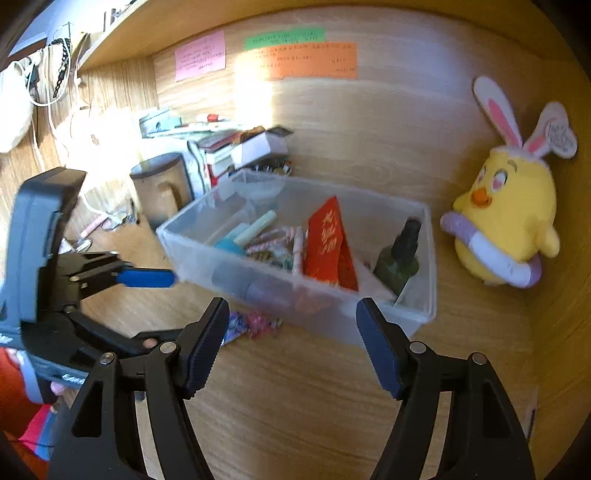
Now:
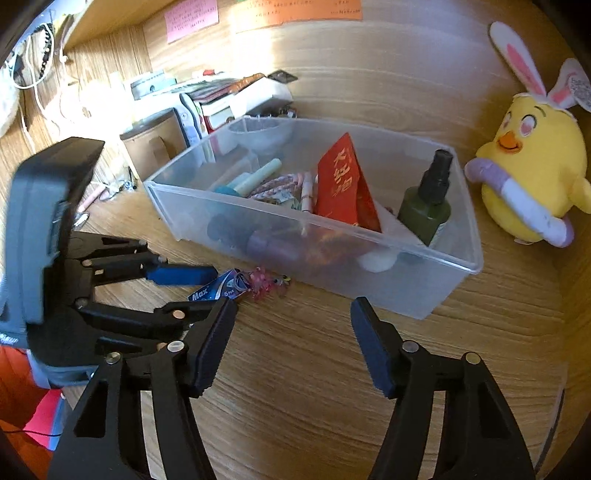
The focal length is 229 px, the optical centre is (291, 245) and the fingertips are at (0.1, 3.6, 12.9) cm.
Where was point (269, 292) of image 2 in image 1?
[264, 332]
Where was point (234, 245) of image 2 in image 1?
[235, 292]
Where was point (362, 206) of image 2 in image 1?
[343, 266]
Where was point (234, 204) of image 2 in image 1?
[236, 260]
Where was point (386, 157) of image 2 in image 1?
[367, 216]
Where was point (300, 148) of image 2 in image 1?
[294, 199]
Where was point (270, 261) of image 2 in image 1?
[266, 306]
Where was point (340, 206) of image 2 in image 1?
[325, 265]
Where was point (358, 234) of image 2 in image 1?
[338, 292]
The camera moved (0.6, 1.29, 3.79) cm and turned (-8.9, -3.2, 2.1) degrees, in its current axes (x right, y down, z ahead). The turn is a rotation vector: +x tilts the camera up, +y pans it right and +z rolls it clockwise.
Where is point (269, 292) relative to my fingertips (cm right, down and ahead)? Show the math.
Same point in image 1: (264, 332)
Lens distortion: too large to triangulate
Estimated depth ≈ 17.7 cm
Right of the camera = (x - centre x) · depth / focal length = (269 - 291) · 17.7 / 229 = -1.7 cm
Down from the camera = (y - centre y) · depth / focal length = (292 - 245) · 17.7 / 229 = 3.6 cm
From the fingertips = (right, down, depth) - fingertips = (-1.7, 3.6, 17.7) - (0.1, 3.6, 12.9) = (-1.8, 0.0, 4.8) cm
If I closed now, would that point be between the fingertips? no
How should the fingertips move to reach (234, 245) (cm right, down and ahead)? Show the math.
Same point in image 1: (235, 292)
Lens distortion: small
Without the rotation = (235, 292) rotated by (8.9, 3.2, -2.1) degrees = (250, 257)
Parallax in x = 250 - 234 = 16 px
Pixels from centre = 250 - 291 = -41 px
Depth = (focal length · move right - pixels from centre · move ahead) / parallax = (229 · 0.6 - (-41) · 3.79) / 16 = (137.4 - (-155.39)) / 16 = 292.79 / 16 = 18.3 cm
Right of the camera = (x - centre x) · depth / focal length = (234 - 291) · 18.3 / 229 = -4.6 cm
Down from the camera = (y - centre y) · depth / focal length = (245 - 245) · 18.3 / 229 = 0.0 cm
From the fingertips = (right, down, depth) - fingertips = (-4.6, 0.0, 18.3) - (0.1, 3.6, 12.9) = (-4.7, -3.6, 5.4) cm
If I closed now, would that point be between the fingertips? no
